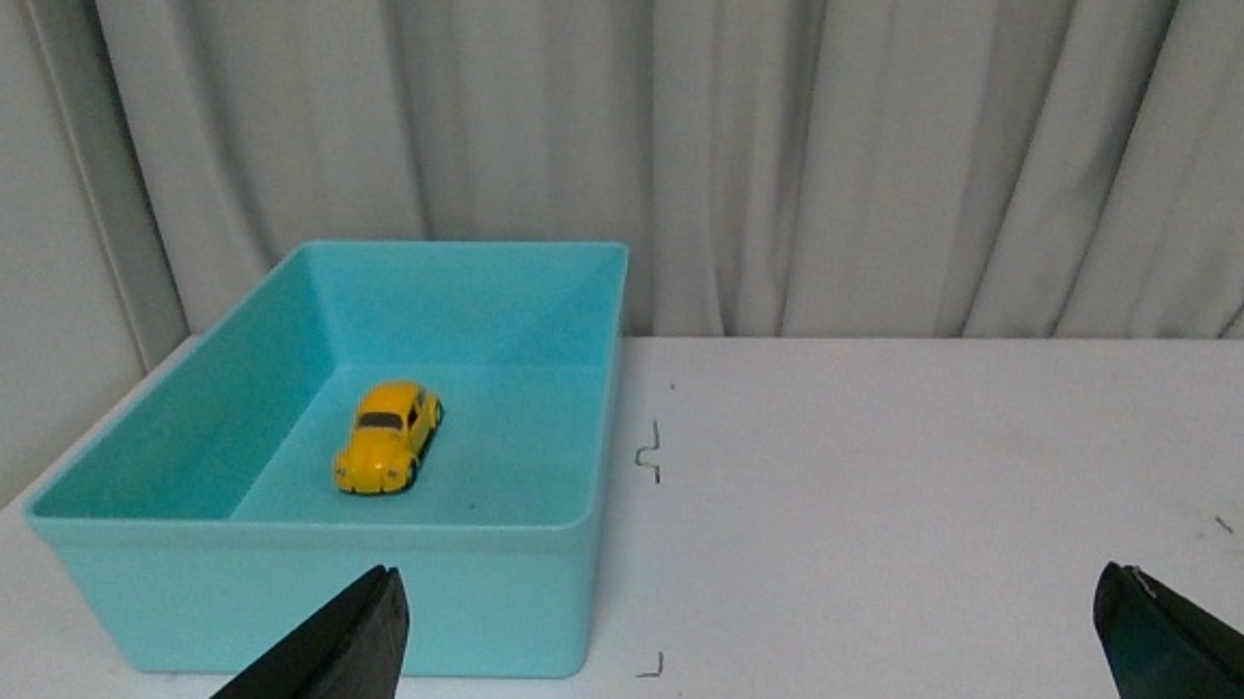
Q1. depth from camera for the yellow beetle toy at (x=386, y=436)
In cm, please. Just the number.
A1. 51.6

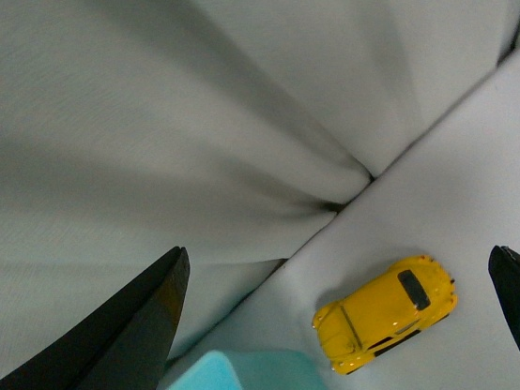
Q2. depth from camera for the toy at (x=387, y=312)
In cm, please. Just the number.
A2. 23.8

